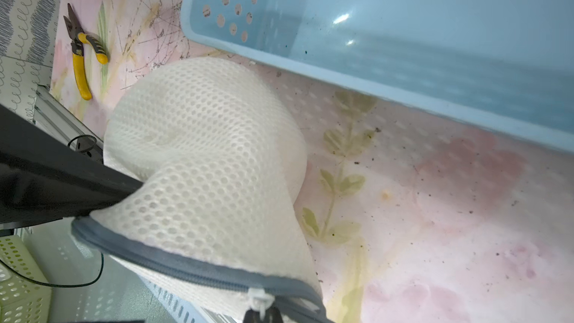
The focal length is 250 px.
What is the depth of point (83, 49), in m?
0.426
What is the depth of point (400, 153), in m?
0.194
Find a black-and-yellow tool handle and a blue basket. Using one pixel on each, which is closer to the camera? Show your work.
Black-and-yellow tool handle: at (78, 58), depth ~ 41.9 cm
Blue basket: at (490, 42), depth ~ 16.2 cm
Compare the depths: 16.2 < 41.9
Closer to the camera: blue basket
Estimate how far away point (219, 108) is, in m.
0.129
